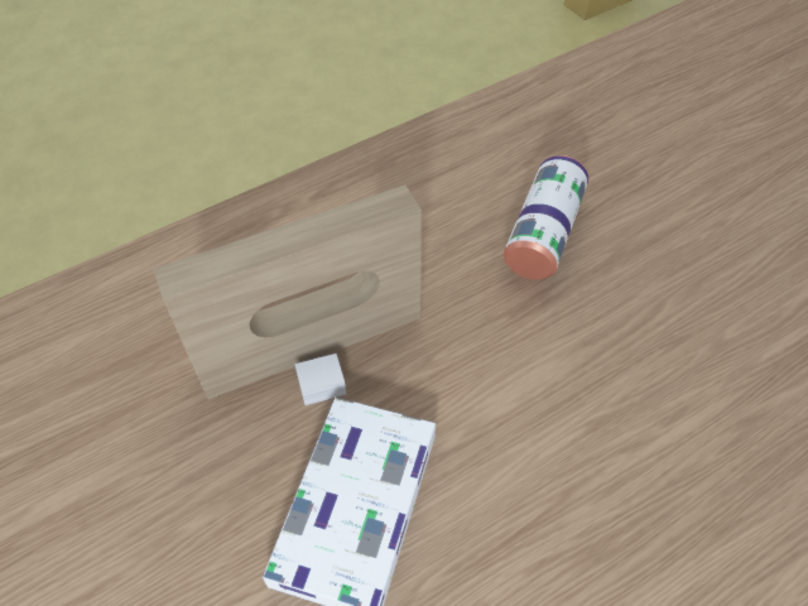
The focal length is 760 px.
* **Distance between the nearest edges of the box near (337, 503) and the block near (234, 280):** 6.0cm
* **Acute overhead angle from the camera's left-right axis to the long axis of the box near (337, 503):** 73 deg
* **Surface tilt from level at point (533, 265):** 90 deg
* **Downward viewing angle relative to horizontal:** 53 deg
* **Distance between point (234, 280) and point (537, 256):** 29.3cm
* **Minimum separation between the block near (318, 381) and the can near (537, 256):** 19.2cm
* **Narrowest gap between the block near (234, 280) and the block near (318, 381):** 1.1cm
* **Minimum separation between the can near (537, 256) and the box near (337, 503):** 19.3cm
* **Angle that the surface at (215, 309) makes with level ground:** 90 deg
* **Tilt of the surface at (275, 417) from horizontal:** 0 deg
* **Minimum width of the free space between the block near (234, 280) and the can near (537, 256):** 9.8cm
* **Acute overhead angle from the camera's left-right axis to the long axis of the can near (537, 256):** 68 deg
